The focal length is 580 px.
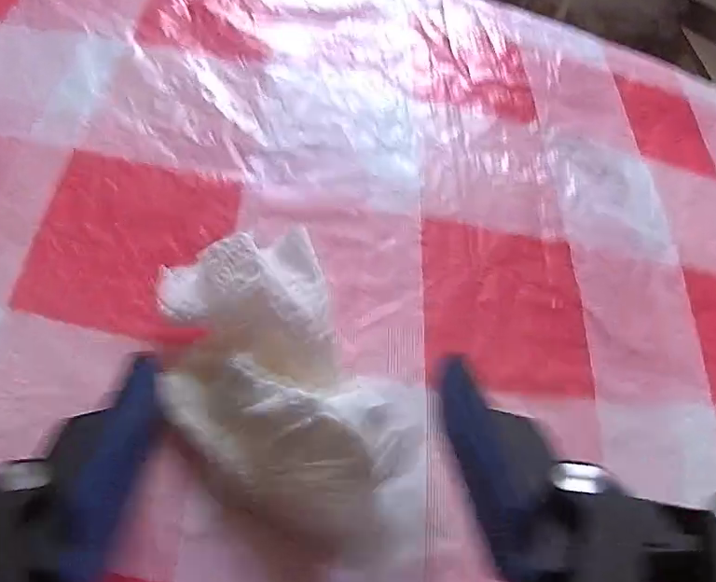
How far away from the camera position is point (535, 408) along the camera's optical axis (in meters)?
0.150

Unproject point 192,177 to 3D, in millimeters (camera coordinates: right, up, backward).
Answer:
(-48, 32, -159)

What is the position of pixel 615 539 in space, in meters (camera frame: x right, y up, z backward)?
(0.037, -0.036, -0.070)

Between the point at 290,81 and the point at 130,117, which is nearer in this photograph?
the point at 130,117

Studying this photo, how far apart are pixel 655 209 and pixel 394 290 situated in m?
0.126

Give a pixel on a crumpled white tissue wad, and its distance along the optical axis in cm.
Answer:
[275,396], 11.0 cm

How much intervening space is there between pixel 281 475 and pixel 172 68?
142 millimetres

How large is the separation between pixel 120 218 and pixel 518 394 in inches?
4.65

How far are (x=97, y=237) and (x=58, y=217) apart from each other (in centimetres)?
1.3

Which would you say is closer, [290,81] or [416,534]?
[416,534]

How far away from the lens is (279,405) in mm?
110

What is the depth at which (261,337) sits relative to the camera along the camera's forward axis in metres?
0.120

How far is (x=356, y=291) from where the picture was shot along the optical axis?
6.07 inches

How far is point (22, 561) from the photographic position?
61 millimetres

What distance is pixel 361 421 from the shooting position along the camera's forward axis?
4.44 inches

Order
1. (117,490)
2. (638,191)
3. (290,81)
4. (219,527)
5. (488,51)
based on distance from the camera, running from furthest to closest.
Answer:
(488,51) → (638,191) → (290,81) → (219,527) → (117,490)

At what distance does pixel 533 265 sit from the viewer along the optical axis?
177 millimetres

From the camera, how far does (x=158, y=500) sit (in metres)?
0.113
